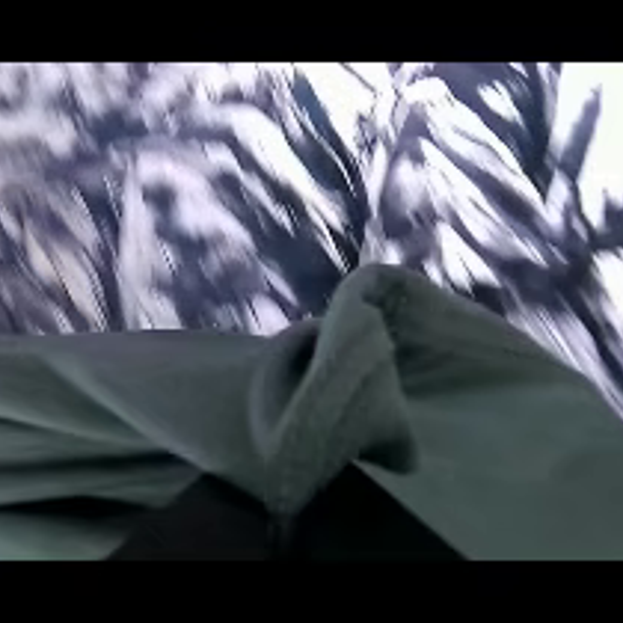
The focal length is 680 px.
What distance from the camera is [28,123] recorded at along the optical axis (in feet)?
1.370

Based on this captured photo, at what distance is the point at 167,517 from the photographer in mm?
107

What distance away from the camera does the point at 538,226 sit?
0.950 ft

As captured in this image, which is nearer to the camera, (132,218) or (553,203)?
(553,203)

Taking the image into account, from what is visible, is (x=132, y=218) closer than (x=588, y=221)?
No

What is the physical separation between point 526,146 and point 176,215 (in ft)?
0.612

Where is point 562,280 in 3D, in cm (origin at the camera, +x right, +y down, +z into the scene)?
(10.2, -1.3, 28.8)

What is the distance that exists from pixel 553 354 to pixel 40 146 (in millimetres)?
319

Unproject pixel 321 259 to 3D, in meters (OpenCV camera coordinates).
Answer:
(0.005, -0.026, 0.340)

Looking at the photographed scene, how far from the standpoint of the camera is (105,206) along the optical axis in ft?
1.317

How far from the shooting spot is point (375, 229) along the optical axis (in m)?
0.324

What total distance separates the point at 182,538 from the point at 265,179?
268 millimetres

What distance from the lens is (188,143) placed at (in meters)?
0.368

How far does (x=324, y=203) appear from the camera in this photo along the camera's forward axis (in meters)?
0.334

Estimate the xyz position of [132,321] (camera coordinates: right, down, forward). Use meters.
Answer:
(-0.108, 0.006, 0.406)

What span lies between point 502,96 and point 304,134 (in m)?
0.093

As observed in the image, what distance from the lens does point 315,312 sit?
13.63 inches

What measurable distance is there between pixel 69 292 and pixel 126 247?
5.7 centimetres

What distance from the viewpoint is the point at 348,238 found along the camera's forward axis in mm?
331

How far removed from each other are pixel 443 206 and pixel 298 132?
0.081 metres
